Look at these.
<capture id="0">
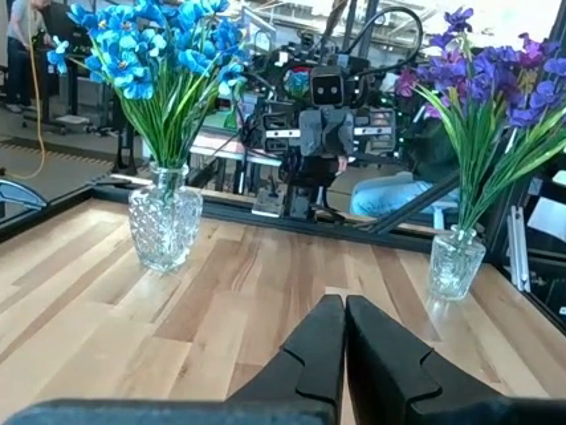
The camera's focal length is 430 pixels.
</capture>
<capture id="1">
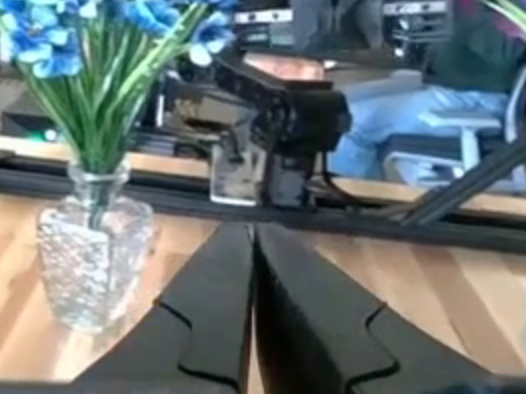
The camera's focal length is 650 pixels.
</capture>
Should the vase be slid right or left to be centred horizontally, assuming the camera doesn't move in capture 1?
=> right
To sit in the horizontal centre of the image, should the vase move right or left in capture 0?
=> left
